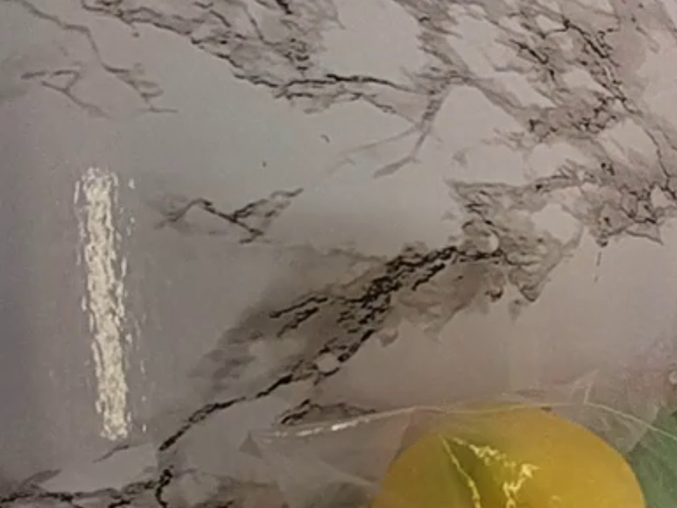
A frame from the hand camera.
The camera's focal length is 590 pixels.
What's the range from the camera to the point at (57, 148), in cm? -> Roughly 12 centimeters.
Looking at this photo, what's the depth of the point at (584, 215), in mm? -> Roughly 201 millimeters from the viewpoint.
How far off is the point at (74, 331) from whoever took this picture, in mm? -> I'd say 118 millimeters.
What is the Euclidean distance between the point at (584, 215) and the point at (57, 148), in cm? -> 17 centimeters
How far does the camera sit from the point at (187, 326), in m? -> Estimated at 0.13 meters.
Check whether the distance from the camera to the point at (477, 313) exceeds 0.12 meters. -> Yes
